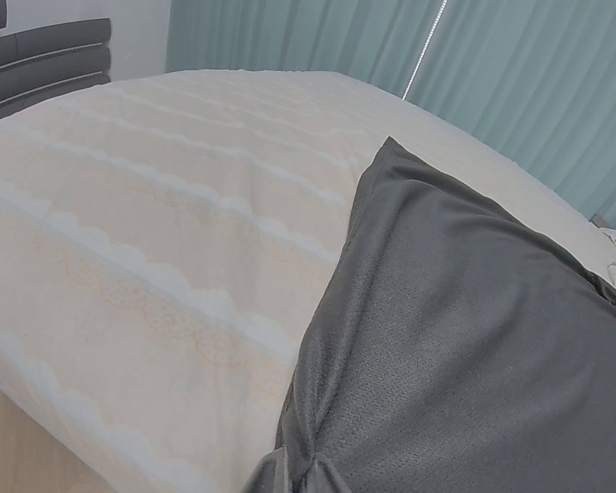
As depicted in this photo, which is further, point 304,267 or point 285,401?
point 304,267

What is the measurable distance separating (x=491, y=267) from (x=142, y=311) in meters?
0.274

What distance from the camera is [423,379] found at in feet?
0.428

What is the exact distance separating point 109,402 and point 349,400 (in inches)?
4.17

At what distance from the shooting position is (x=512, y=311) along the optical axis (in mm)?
197

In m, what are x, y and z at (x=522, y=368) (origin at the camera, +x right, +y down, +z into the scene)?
(0.151, 0.076, 0.155)

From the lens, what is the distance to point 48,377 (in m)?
0.089

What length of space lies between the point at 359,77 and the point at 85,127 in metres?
1.560

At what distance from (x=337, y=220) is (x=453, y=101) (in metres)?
1.539

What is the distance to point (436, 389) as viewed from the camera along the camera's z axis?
12.8cm

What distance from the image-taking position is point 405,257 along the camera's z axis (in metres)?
0.204

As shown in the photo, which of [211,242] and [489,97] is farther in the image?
[489,97]

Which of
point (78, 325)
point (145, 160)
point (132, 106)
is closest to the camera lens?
point (78, 325)

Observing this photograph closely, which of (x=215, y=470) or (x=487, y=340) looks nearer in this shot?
(x=215, y=470)

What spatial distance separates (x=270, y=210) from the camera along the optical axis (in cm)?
20.7

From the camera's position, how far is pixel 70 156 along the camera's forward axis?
201 mm

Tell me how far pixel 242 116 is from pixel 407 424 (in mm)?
381

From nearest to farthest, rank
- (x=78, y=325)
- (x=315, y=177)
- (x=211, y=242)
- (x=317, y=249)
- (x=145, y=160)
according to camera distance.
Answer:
(x=78, y=325)
(x=211, y=242)
(x=317, y=249)
(x=145, y=160)
(x=315, y=177)

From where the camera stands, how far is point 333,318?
0.141 meters

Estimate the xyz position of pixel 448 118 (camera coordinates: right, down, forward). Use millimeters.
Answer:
(732, -702, 1400)

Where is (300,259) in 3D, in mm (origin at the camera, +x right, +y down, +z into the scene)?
(-5, 8, 176)

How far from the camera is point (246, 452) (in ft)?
0.291

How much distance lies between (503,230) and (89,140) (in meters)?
0.454
